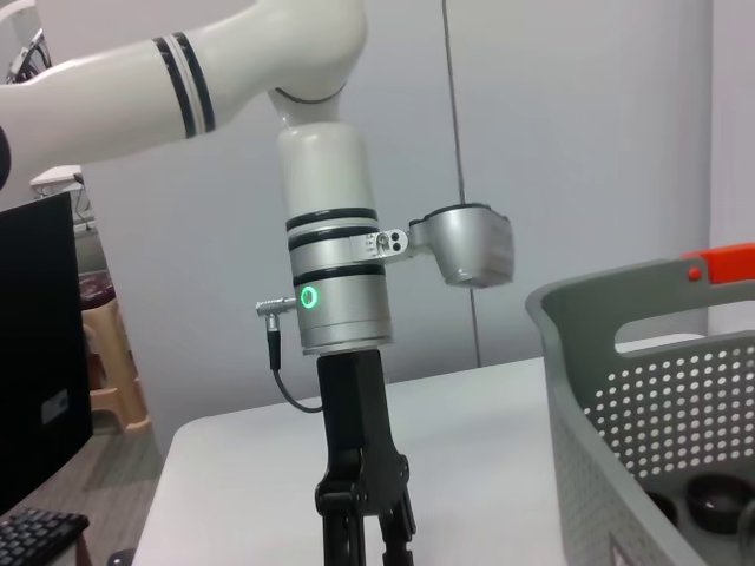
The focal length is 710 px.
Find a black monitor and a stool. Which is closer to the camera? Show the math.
Black monitor: at (45, 413), depth ≈ 88.9 cm
Stool: at (122, 397), depth ≈ 230.1 cm
Depths: 88.9 < 230.1
Closer to the camera: black monitor
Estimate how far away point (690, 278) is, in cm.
47.4
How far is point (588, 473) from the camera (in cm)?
36.4
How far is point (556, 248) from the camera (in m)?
0.789
